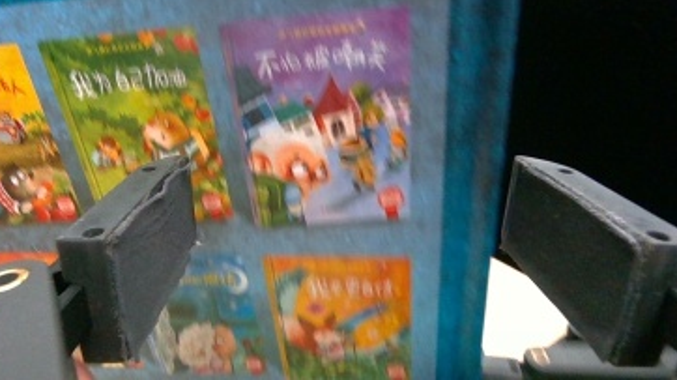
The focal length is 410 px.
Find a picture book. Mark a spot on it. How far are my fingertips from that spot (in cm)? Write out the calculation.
Where the fingertips would meet: pixel (344, 183), depth: about 11.4 cm
Picture book: pixel (318, 66), depth: about 9.1 cm
Forward = object depth - fingertip depth = 9.1 - 11.4 = -2.3 cm
Right of the fingertips: about -0.8 cm
Down from the fingertips: about -2.8 cm
Total distance = sqrt(forward^2 + right^2 + down^2) = sqrt((-2.3)^2 + (-0.8)^2 + (-2.8)^2) = 3.7 cm
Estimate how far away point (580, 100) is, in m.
0.991
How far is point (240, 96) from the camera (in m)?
0.094
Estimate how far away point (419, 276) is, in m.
0.112
